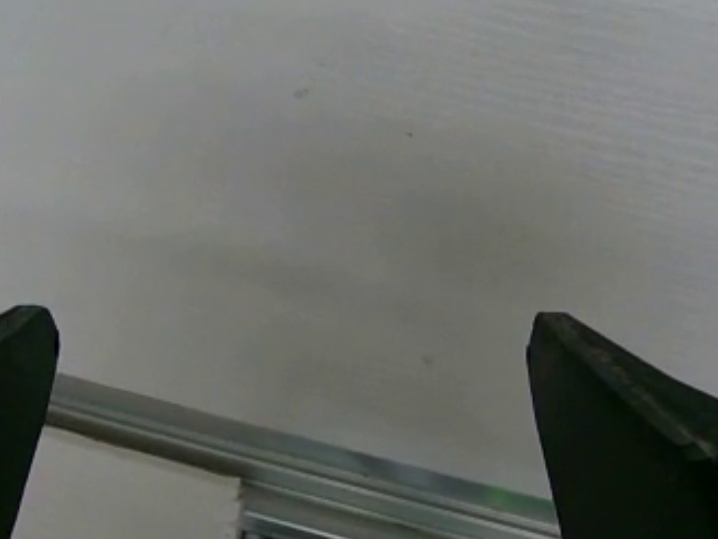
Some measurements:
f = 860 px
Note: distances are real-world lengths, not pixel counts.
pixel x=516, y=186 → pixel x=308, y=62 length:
8 cm
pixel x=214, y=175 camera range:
30 cm
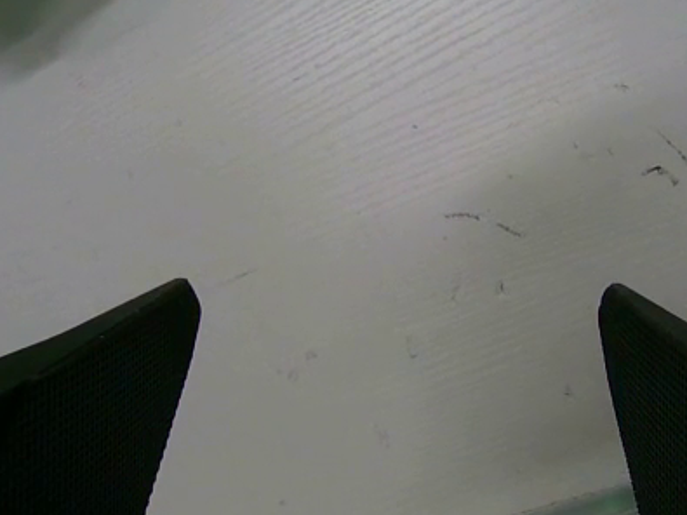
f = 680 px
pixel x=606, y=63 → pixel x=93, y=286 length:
28 cm
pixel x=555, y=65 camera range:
28 cm
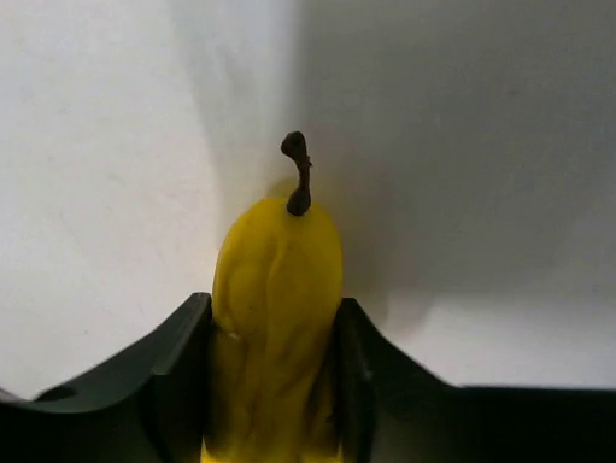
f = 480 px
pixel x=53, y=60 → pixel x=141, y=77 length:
2 cm
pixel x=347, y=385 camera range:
9 cm
